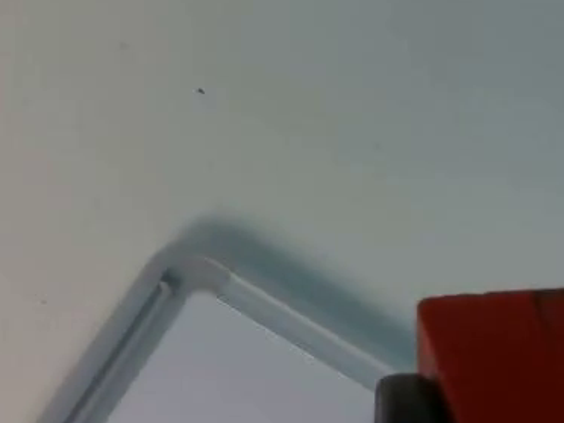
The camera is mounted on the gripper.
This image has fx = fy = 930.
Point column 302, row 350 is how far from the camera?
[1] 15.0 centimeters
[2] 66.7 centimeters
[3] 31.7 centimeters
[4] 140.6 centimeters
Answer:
[3]
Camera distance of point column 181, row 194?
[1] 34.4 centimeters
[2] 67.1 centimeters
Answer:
[1]
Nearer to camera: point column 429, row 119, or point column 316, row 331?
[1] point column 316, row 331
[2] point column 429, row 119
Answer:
[1]
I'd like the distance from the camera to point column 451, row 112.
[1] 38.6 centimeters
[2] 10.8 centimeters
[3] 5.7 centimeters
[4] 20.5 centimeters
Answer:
[1]
